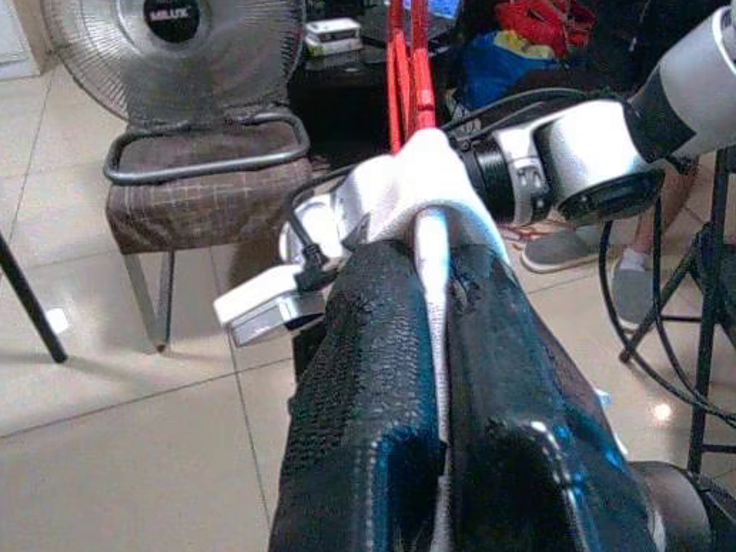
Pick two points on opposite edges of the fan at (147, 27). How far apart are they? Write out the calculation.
Real size: about 44.6 cm
Endpoints: (52, 40), (302, 7)
Size in pixels = sqrt((302 - 52)^2 + (40 - 7)^2) = 252 px
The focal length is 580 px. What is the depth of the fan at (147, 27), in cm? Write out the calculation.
Depth = focal length * real size / size in pixels = 580 * 44.6 / 252 = 102.7 cm
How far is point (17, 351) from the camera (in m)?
1.329
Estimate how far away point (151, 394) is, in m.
1.243
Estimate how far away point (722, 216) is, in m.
0.917
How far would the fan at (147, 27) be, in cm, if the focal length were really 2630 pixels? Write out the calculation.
Depth = focal length * real size / size in pixels = 2630 * 44.6 / 252 = 465.5 cm
